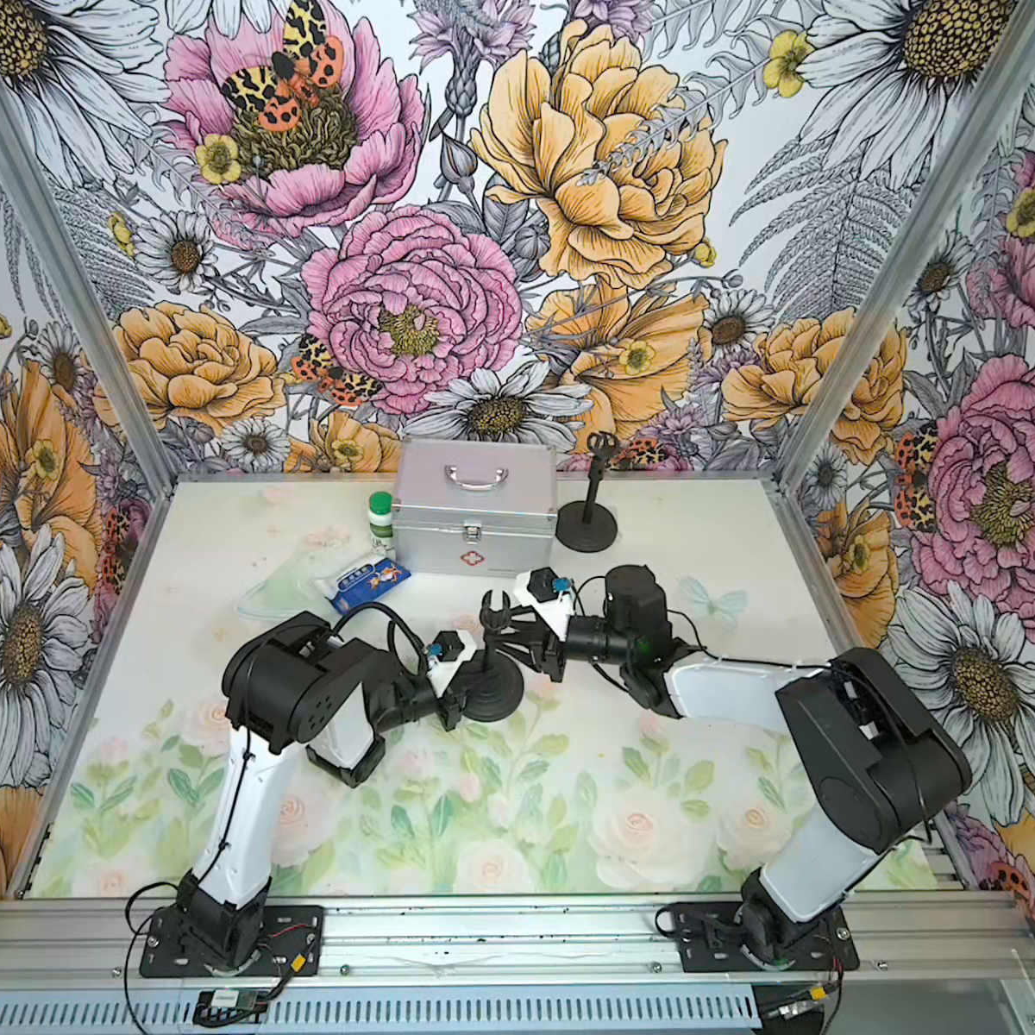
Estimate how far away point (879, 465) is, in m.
1.02
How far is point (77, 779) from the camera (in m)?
0.88
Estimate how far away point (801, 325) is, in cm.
103.5
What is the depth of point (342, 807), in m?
0.86
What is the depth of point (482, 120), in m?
0.82
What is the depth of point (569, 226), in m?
0.92
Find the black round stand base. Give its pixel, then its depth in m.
(570, 525), 1.157 m
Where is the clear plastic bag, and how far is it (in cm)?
(299, 587), 107.6 cm
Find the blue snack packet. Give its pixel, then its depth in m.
(361, 587), 1.051 m
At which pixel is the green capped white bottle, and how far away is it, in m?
(379, 511), 1.056 m
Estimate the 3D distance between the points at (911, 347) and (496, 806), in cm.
87.9
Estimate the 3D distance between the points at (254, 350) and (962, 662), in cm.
111.6
